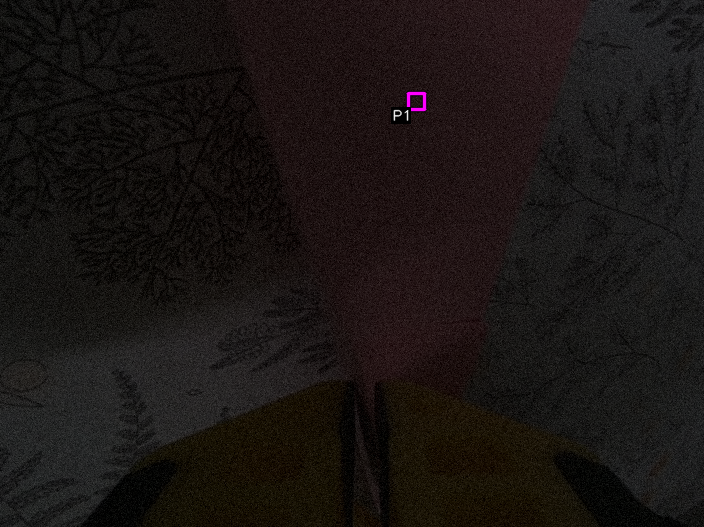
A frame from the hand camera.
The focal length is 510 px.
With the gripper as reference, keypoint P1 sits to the right.
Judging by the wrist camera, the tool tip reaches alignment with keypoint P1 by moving up.
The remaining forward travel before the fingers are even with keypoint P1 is 3.9 centimetres.
